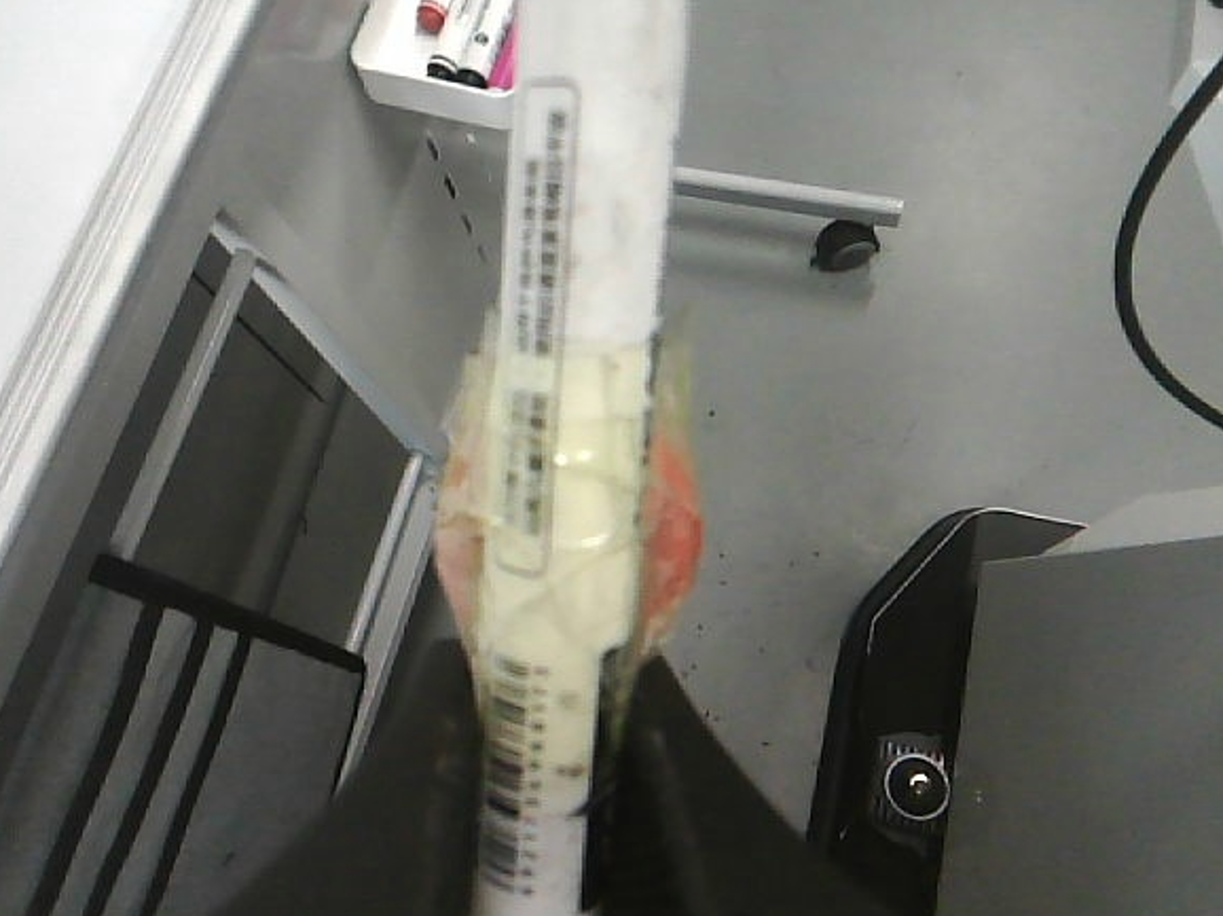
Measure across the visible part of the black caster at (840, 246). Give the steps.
Physical span ≈ 6.6 cm
Opposite edges: (815, 246), (879, 246)
Span in pixels = 879 - 815 = 64 px
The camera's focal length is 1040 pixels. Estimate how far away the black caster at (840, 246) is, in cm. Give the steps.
Depth = focal length × physical span / span in pixels = 1040 × 6.6 / 64 = 107.2 cm
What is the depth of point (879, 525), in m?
1.059
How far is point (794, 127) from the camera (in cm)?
122.9
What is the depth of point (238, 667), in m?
0.484
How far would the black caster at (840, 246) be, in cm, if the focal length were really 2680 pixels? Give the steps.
Depth = focal length × physical span / span in pixels = 2680 × 6.6 / 64 = 276.4 cm
